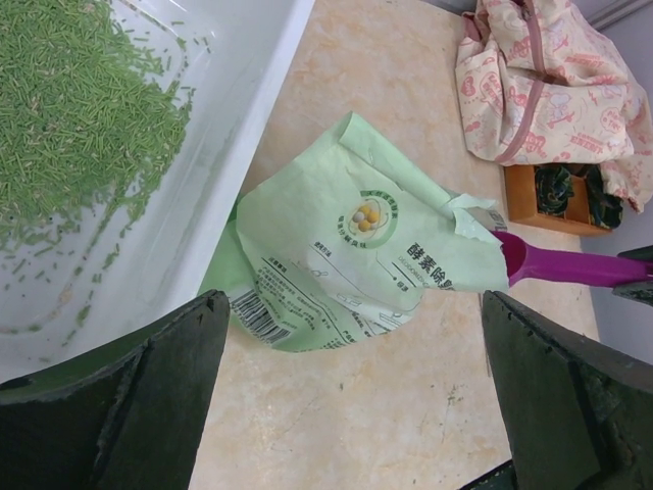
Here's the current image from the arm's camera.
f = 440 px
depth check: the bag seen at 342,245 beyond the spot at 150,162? no
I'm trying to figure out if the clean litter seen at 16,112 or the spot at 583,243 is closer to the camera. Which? clean litter seen at 16,112
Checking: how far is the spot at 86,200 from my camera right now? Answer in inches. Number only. 14.9
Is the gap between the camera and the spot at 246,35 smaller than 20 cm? no
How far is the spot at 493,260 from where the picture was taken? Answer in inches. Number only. 13.4
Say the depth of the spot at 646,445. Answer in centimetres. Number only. 6.2
